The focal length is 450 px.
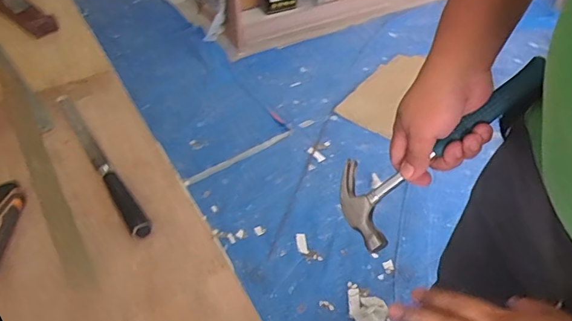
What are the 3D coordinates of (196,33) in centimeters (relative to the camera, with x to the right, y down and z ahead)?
(-37.0, -52.3, 185.7)

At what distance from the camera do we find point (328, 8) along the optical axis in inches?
77.98

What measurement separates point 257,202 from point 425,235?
0.489 m

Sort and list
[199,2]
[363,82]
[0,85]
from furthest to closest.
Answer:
[199,2]
[363,82]
[0,85]

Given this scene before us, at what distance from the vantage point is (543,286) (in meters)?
0.430

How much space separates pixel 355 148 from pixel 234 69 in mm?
622

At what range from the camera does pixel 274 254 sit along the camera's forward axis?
1.228 metres

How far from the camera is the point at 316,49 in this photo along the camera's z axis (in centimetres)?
192.8

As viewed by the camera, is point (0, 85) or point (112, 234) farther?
point (0, 85)

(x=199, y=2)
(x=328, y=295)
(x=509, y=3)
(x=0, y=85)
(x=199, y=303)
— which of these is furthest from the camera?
(x=199, y=2)

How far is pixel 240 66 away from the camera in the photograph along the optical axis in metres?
1.817

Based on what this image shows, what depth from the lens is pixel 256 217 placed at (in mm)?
1317

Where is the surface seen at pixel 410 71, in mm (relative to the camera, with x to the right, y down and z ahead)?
(489, -348, 1762)

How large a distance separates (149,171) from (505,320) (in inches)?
17.30

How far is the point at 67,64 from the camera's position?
78.2cm

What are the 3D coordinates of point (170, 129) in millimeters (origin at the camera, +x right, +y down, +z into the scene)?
(-397, -106, 1550)

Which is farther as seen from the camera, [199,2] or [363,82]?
[199,2]

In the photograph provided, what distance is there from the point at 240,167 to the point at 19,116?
83.1cm

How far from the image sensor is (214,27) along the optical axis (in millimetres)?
1801

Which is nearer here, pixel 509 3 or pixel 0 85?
pixel 509 3

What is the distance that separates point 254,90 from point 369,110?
438 millimetres

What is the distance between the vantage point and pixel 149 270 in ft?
1.592

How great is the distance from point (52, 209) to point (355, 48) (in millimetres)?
1563
